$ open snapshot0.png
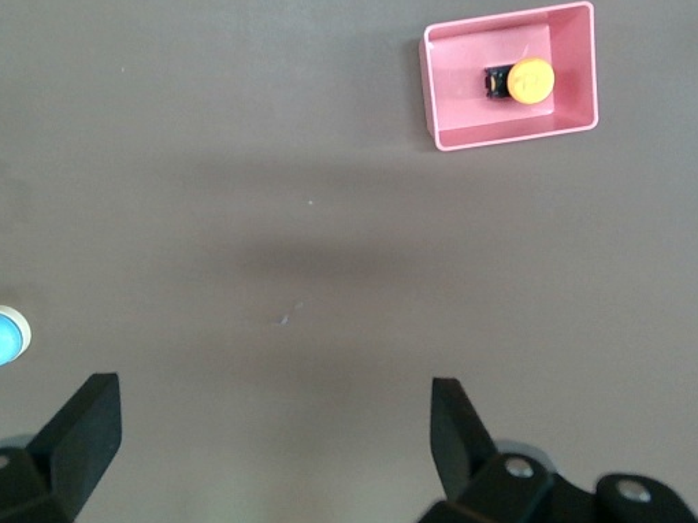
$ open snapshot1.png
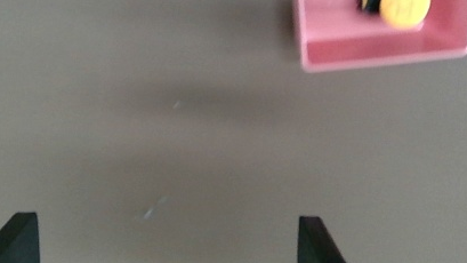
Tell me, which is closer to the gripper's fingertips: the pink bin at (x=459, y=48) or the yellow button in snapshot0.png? the yellow button
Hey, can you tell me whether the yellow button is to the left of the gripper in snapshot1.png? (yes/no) no
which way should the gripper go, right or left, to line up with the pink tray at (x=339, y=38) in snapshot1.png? right
